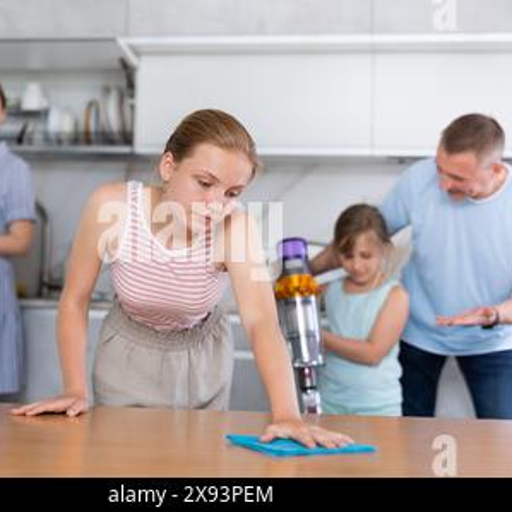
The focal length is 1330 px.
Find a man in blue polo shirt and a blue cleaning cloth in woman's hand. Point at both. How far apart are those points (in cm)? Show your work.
Man in blue polo shirt: pixel (471, 266), depth: about 393.2 cm
Blue cleaning cloth in woman's hand: pixel (293, 447), depth: about 219.0 cm
Offset across the image: about 71.6 cm
Depth offset = 393.2 - 219.0 = 174.2 cm
Distance = sqrt(offset across the image^2 + depth offset^2) = sqrt(71.6^2 + 174.2^2) = 188.3 cm
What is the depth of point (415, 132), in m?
4.929
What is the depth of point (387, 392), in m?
3.815
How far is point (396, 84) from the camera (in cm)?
496.8
